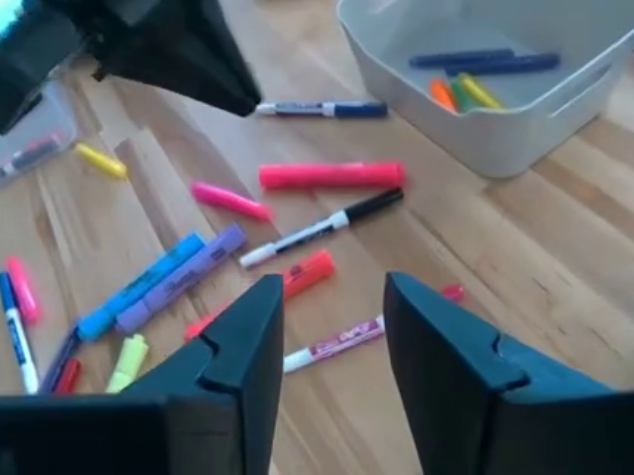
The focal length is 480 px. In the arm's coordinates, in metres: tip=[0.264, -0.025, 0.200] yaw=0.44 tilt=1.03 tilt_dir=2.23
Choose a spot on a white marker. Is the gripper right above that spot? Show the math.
White marker: pixel (367, 329)
Spot straight below the gripper: (436, 450)
Offset right in the picture: about -0.033 m
Offset up in the picture: about 0.074 m
Picture right, in the arm's axes = (cos(yaw), sin(yaw)) = (cos(0.44), sin(0.44)) = (0.905, 0.426)
Picture up, in the arm's axes = (-sin(yaw), cos(yaw)) = (-0.426, 0.905)
Move = offset right * picture right + offset up * picture up = -0.033 * (0.905, 0.426) + 0.074 * (-0.426, 0.905) = (-0.061, 0.053) m
Target = tip + move = (0.264, -0.025) + (-0.061, 0.053) = (0.203, 0.028) m
Length of the move = sqrt((-0.061)^2 + 0.053^2) = 0.081 m
Lined up (within 0.02 m)? 0.081 >= 0.02, so no
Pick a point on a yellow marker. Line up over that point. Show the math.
Yellow marker: pixel (131, 356)
Spot straight below the gripper: (436, 450)
Offset right in the picture: about -0.202 m
Offset up in the picture: about 0.067 m
Picture right, in the arm's axes = (cos(yaw), sin(yaw)) = (cos(0.44), sin(0.44)) = (0.905, 0.426)
Picture up, in the arm's axes = (-sin(yaw), cos(yaw)) = (-0.426, 0.905)
Move = offset right * picture right + offset up * picture up = -0.202 * (0.905, 0.426) + 0.067 * (-0.426, 0.905) = (-0.211, -0.025) m
Target = tip + move = (0.264, -0.025) + (-0.211, -0.025) = (0.053, -0.050) m
Length of the move = sqrt((-0.211)^2 + (-0.025)^2) = 0.212 m
Already lined up (within 0.02 m)? 0.212 >= 0.02, so no
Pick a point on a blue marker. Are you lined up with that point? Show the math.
Blue marker: pixel (96, 322)
Spot straight below the gripper: (436, 450)
Offset right in the picture: about -0.238 m
Offset up in the picture: about 0.096 m
Picture right, in the arm's axes = (cos(yaw), sin(yaw)) = (cos(0.44), sin(0.44)) = (0.905, 0.426)
Picture up, in the arm's axes = (-sin(yaw), cos(yaw)) = (-0.426, 0.905)
Move = offset right * picture right + offset up * picture up = -0.238 * (0.905, 0.426) + 0.096 * (-0.426, 0.905) = (-0.256, -0.015) m
Target = tip + move = (0.264, -0.025) + (-0.256, -0.015) = (0.008, -0.040) m
Length of the move = sqrt((-0.256)^2 + (-0.015)^2) = 0.256 m
Lined up (within 0.02 m)? 0.256 >= 0.02, so no
